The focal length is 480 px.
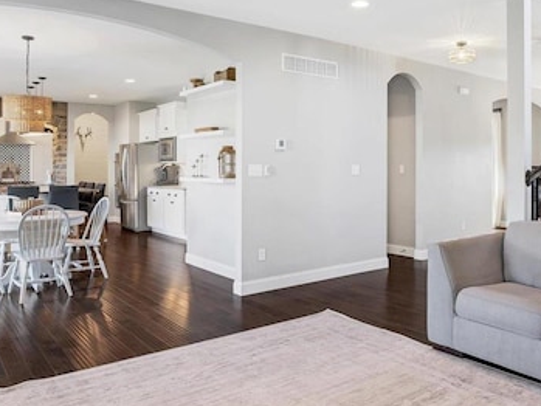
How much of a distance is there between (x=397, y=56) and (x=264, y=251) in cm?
301

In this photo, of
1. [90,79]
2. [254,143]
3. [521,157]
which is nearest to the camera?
[521,157]

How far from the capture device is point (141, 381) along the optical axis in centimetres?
294

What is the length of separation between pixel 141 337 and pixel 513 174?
321 cm

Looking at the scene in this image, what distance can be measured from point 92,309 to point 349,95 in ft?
11.3

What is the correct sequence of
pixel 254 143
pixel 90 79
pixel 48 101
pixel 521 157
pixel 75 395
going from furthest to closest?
pixel 90 79
pixel 48 101
pixel 254 143
pixel 521 157
pixel 75 395

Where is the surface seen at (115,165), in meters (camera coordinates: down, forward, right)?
(-0.87, 10.96, -3.42)

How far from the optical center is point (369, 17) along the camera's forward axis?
441 centimetres

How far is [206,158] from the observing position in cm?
646

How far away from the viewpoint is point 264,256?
4.96m

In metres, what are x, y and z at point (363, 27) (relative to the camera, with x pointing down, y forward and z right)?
(-1.78, 4.70, 0.94)

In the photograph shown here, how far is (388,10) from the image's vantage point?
4179mm

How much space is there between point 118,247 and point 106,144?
486 cm

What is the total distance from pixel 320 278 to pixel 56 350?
2.73 m

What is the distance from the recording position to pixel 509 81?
12.8ft

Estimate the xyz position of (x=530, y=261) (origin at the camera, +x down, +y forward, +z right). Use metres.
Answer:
(0.39, 3.20, 1.77)

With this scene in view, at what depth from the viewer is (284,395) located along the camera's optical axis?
8.93ft

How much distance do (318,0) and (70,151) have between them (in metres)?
8.44

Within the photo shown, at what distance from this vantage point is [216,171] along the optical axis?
6.15 m

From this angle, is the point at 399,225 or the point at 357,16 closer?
the point at 357,16

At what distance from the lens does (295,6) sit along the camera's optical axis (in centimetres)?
414

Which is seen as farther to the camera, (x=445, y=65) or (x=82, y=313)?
(x=445, y=65)

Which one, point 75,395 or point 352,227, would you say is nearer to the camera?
point 75,395
